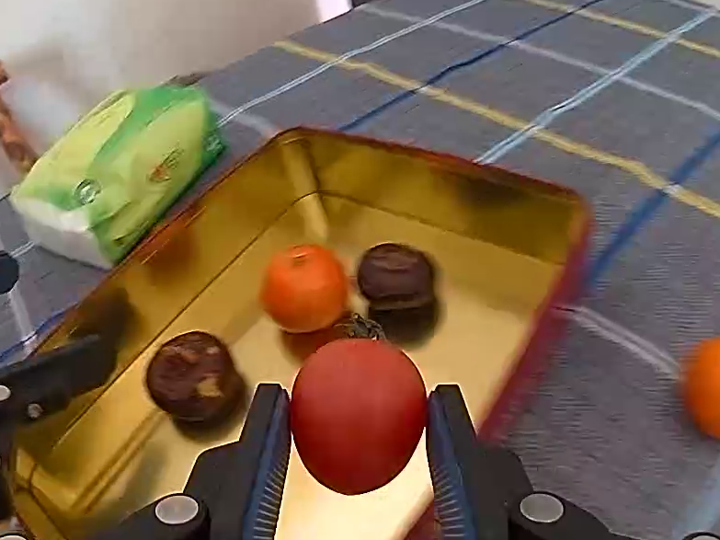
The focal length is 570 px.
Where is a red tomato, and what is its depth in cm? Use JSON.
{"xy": [358, 406], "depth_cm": 11.2}
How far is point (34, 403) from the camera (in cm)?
14.4
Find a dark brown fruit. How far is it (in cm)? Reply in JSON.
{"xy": [194, 381], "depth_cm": 22.8}
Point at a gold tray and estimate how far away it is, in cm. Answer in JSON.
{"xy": [506, 240], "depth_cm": 27.2}
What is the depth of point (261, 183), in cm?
30.8
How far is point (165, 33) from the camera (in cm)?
96.4
